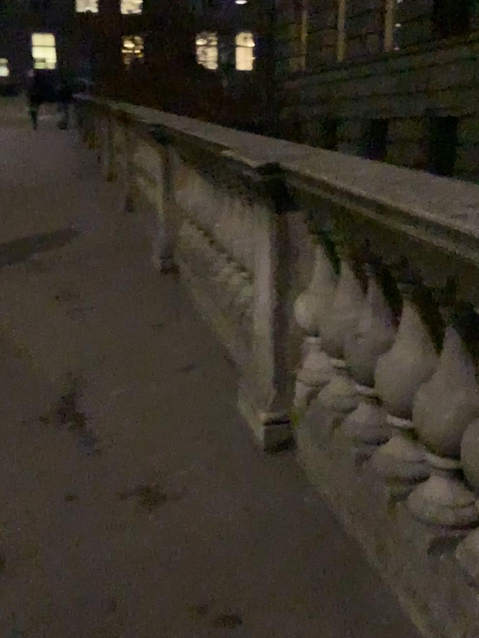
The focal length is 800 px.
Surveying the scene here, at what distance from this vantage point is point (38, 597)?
216 cm

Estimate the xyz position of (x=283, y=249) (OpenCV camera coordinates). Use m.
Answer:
(0.15, -0.25, 2.87)

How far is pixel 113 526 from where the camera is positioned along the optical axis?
2509 mm

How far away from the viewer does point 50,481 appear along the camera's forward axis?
2.82m

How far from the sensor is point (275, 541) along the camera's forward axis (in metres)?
2.40

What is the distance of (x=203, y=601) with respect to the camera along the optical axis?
6.95ft

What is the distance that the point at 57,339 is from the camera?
437 cm

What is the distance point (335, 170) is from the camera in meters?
2.23

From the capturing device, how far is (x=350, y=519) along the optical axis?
236 cm

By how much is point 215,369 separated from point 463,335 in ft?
6.95

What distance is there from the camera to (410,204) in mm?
1757

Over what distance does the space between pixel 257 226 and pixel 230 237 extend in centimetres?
144

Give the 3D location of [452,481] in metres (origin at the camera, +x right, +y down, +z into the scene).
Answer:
(0.51, 0.39, 1.88)

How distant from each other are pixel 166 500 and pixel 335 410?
2.09 feet

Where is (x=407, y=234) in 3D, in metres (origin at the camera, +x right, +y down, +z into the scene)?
(0.37, -0.19, 1.78)
